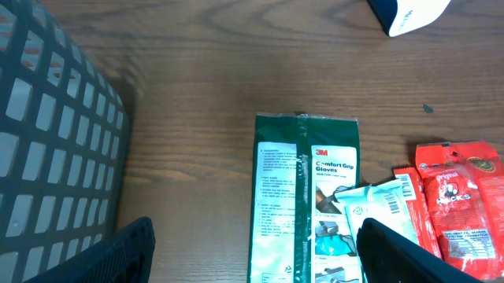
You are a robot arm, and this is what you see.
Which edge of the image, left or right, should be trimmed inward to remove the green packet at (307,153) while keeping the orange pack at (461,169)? Left
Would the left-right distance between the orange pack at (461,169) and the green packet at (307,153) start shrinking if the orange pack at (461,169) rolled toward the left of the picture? Yes
